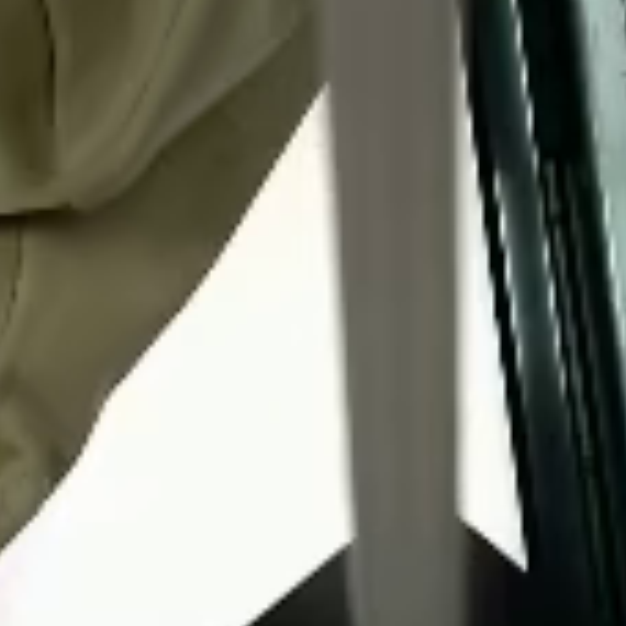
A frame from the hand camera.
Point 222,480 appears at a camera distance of 30.6 cm.
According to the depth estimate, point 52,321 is 27.7 cm from the camera.
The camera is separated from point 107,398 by 30.0 cm.
